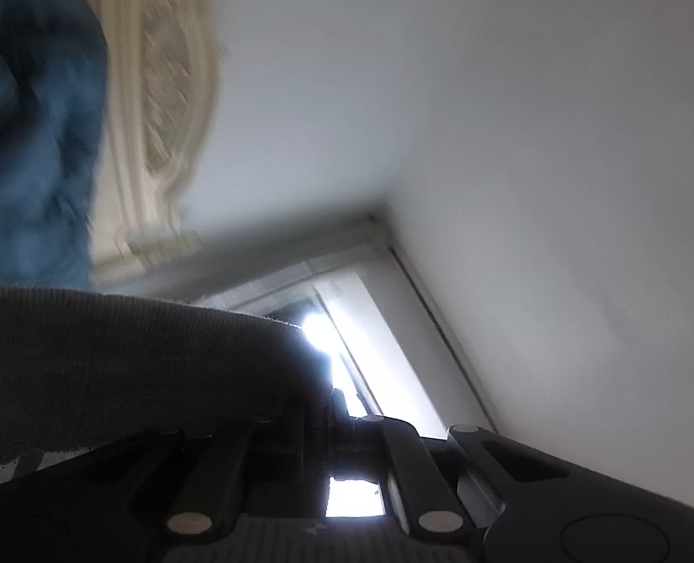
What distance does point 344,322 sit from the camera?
305.5 cm

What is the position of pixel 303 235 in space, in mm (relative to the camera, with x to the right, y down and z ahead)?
(-271, -292, 2699)

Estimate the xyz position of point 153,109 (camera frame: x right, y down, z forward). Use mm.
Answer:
(-616, -567, 1222)

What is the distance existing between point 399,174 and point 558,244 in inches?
46.83

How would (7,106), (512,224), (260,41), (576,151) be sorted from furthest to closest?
(512,224) → (576,151) → (260,41) → (7,106)

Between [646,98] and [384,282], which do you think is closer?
[646,98]

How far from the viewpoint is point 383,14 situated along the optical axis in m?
1.477

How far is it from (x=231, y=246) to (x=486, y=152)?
58.74 inches

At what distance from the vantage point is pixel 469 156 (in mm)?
2186

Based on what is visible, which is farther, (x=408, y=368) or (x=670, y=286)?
(x=408, y=368)

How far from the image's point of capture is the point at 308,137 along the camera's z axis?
6.388 feet

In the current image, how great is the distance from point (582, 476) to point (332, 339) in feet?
9.576

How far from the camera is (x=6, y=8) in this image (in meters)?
0.512

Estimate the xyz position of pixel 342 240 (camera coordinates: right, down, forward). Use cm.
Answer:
(-2.6, -26.3, 275.8)

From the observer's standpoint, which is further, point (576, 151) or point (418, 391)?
point (418, 391)

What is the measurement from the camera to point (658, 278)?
1.439m

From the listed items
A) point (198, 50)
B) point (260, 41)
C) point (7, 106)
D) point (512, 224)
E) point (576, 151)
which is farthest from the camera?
point (512, 224)

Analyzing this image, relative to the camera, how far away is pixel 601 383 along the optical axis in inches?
71.32

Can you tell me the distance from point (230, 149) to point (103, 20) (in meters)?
0.896

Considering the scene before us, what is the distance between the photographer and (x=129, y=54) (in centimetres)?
98.7

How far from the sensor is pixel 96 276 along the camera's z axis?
1677 mm

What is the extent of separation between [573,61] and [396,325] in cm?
192.7

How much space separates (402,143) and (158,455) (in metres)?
2.529
